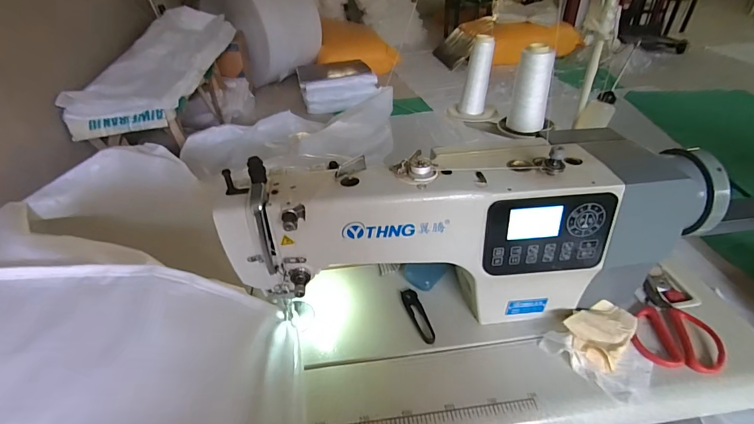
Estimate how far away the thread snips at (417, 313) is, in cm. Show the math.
Edge pixels: (405, 289), (431, 344)
True size ≈ 9.0 cm
Size in pixels = √((431 − 405)² + (344 − 289)²) = 61 px
Focal length ≈ 380 px
Depth = focal length × true size ÷ size in pixels = 380 × 9.0 ÷ 61 = 56.1 cm
